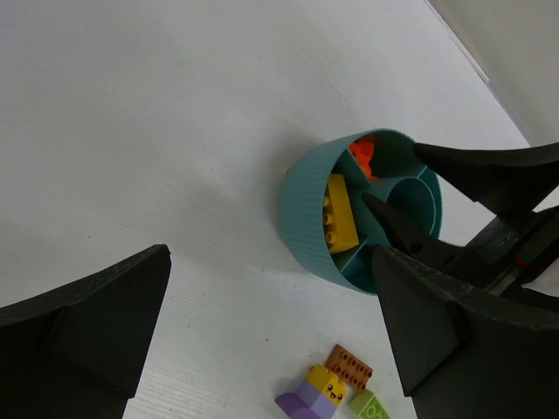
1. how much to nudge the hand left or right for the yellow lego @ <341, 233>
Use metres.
0.053 m to the right.
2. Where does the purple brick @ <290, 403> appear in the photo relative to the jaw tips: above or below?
Below.
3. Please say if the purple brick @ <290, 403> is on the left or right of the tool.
Right.
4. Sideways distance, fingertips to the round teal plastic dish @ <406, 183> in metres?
0.116 m to the right.
